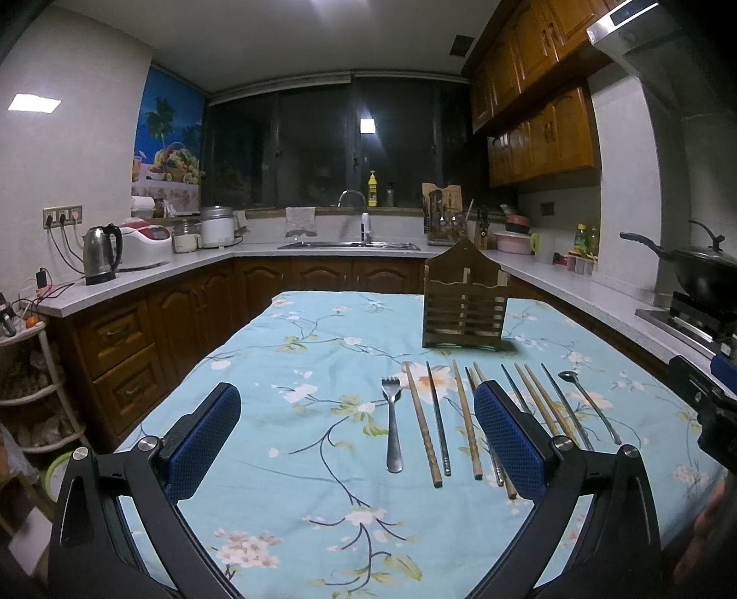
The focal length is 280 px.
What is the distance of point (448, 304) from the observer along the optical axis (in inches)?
17.89

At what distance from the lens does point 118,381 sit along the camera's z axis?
0.721 m

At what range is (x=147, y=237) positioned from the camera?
974mm

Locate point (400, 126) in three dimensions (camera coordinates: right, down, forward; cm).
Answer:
(36.2, -138.7, 192.0)

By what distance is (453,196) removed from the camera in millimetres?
1727

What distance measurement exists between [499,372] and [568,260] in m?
1.067

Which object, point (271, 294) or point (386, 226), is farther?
point (386, 226)

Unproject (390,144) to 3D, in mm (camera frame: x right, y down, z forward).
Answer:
(274, -1228, 1964)

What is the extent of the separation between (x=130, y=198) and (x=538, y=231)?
2643mm

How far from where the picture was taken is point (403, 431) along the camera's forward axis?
0.903 ft

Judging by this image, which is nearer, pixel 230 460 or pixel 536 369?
pixel 230 460

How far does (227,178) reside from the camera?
6.985 ft

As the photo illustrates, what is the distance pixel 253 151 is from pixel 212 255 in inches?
46.57

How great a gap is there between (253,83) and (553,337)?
2.739 meters

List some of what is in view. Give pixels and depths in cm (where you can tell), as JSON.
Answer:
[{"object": "chopsticks", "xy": [422, 423], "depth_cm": 28.6}, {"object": "fork", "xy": [392, 423], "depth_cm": 28.9}, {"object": "table", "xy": [276, 460], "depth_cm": 22.9}, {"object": "spoon", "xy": [599, 416]}, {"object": "wooden holder", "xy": [464, 302], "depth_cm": 44.7}]

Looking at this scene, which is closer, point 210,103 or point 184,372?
point 184,372

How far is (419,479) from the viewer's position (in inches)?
8.28

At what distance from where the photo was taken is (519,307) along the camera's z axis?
0.691m
